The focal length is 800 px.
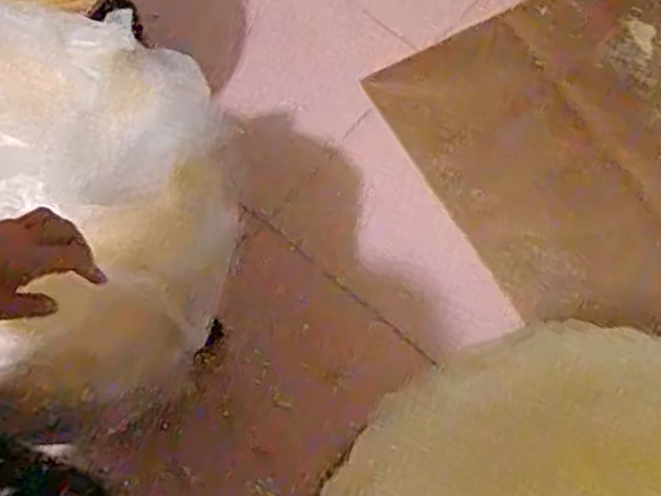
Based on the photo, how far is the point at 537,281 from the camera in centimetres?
145.5

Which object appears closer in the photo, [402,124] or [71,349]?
[71,349]

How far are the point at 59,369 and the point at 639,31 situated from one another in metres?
1.36

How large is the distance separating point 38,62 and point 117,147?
0.440ft

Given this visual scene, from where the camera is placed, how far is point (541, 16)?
172.3 cm

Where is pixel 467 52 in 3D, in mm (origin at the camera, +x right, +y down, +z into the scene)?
(301, -433, 1733)

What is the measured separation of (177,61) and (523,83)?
0.95 m

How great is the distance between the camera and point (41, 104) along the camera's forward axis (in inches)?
35.33

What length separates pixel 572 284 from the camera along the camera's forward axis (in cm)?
146.1

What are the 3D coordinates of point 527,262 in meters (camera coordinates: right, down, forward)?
(0.365, 0.025, 1.476)

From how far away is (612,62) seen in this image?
1.65 metres

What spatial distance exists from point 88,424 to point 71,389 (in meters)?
0.04

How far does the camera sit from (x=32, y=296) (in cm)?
65.6

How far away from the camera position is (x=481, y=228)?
4.994 feet

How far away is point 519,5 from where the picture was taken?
5.750ft

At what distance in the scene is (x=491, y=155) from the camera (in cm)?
160.0

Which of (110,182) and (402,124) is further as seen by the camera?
(402,124)

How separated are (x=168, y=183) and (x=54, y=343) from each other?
21.5cm

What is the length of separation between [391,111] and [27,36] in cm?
86.5

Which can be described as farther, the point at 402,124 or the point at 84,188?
the point at 402,124

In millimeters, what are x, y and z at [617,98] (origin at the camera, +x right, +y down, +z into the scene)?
(595, -310, 1627)
